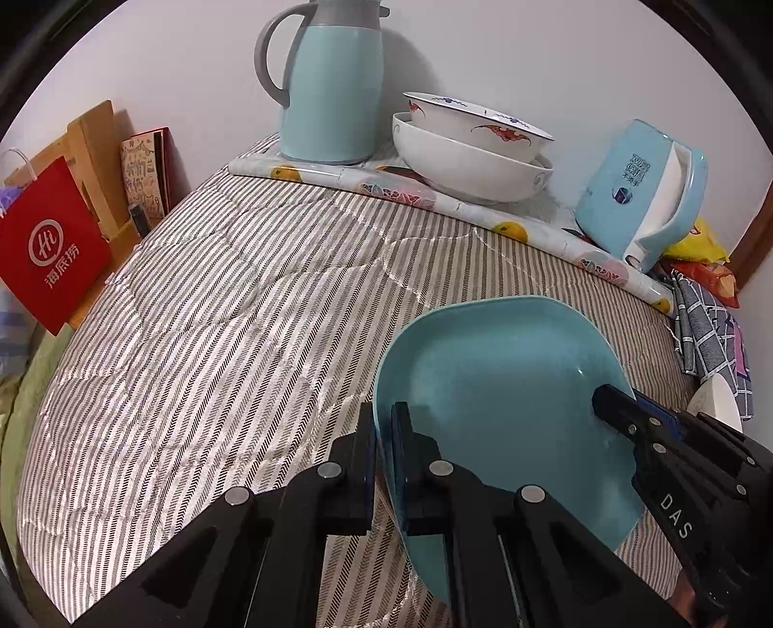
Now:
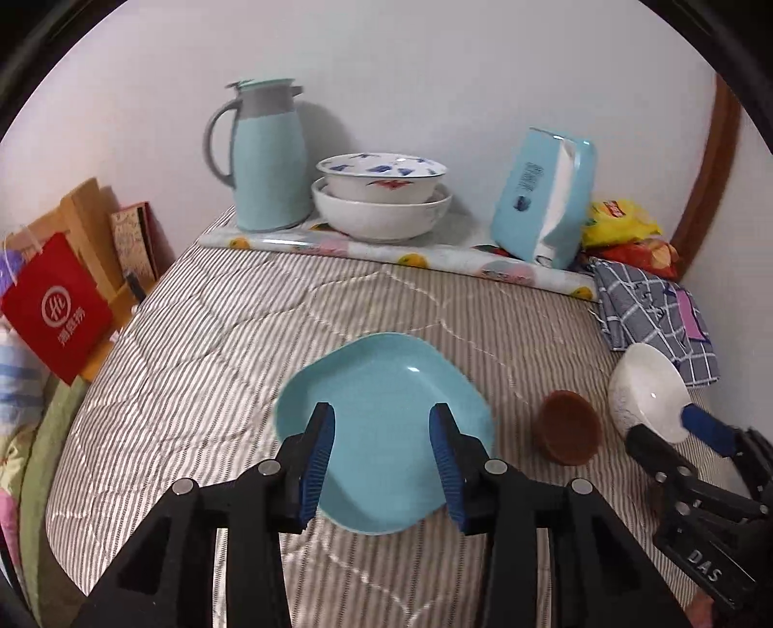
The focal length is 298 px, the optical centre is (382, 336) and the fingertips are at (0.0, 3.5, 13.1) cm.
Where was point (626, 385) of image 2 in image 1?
[710, 414]
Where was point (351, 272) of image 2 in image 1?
[438, 230]
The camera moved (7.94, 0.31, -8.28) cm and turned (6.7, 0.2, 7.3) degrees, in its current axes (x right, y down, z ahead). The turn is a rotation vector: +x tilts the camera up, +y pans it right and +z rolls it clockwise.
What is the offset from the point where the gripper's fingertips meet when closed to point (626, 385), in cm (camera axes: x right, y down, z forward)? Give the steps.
In image 1: (710, 414)
Lens distortion: too large to triangulate
Depth ≈ 20.5 cm
Right of the camera ≈ 22.7 cm
Down from the camera ≈ 4.6 cm
From the fingertips = (right, down, depth) - fingertips = (22.7, 4.6, 20.5) - (0.0, 3.5, 13.1) = (22.7, 1.1, 7.4) cm
Between the fingers? no
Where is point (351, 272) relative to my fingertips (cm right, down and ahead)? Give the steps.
In image 1: (438, 230)
Lens distortion: small
Corrected for the turn = (438, 230) rotated by (-6.7, -0.2, -7.3) degrees = (424, 262)
Disparity in x = 424 - 351 = 73 px
Pixels from centre = 424 - 382 = 42 px
Depth = (focal length × move right - pixels from centre × move ahead) / disparity = (298 × 7.94 - 42 × (-8.28)) / 73 = (2366.12 - (-347.76)) / 73 = 2713.88 / 73 = 37.2 cm
Right of the camera = (x - centre x) × depth / focal length = (351 - 382) × 37.2 / 298 = -3.9 cm
Down from the camera = (y - centre y) × depth / focal length = (272 - 336) × 37.2 / 298 = -8.0 cm
From the fingertips = (right, down, depth) - fingertips = (-3.9, -8.0, 37.2) - (0.0, 3.5, 13.1) = (-3.9, -11.5, 24.1) cm
Between the fingers? no
